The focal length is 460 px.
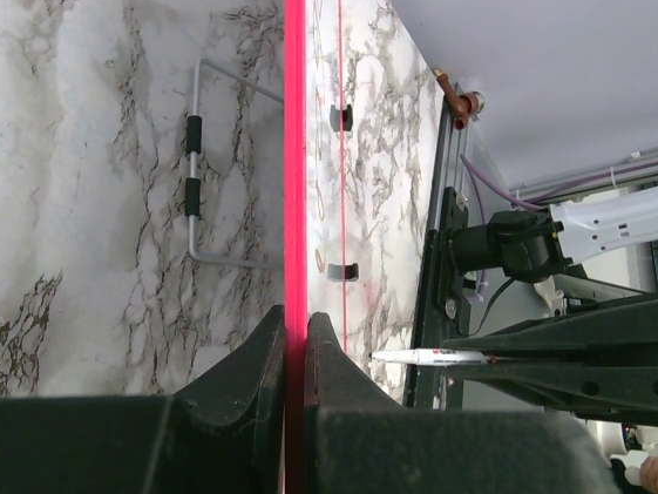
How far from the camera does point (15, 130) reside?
24.1 centimetres

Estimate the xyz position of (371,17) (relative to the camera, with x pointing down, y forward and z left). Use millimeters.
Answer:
(-295, 601, -54)

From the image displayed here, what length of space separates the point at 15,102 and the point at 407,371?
44.3cm

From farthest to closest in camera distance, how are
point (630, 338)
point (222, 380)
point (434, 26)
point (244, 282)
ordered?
point (434, 26), point (244, 282), point (630, 338), point (222, 380)

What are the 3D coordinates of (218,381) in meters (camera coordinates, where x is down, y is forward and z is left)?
(0.025, 0.083, 0.020)

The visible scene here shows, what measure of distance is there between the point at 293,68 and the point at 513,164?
889 millimetres

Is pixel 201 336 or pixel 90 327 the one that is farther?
pixel 201 336

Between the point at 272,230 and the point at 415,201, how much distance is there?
0.929ft

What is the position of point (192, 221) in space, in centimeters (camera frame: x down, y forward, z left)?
(-1.8, 32.1, 9.6)

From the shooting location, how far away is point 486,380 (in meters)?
0.292

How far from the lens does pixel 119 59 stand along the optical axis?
0.298 metres

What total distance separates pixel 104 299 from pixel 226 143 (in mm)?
157

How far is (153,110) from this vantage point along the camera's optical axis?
312 millimetres

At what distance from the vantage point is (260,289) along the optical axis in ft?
1.198

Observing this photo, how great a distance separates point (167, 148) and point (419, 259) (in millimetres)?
370

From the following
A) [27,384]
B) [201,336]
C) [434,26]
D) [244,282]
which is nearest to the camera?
[27,384]

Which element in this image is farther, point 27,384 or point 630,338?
point 630,338

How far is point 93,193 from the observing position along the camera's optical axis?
0.269 metres

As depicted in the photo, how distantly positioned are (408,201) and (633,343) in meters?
0.374

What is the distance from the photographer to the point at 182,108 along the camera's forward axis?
13.11 inches

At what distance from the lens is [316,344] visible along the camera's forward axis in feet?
0.365

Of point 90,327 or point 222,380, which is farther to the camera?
point 90,327

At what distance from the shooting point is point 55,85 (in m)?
0.262
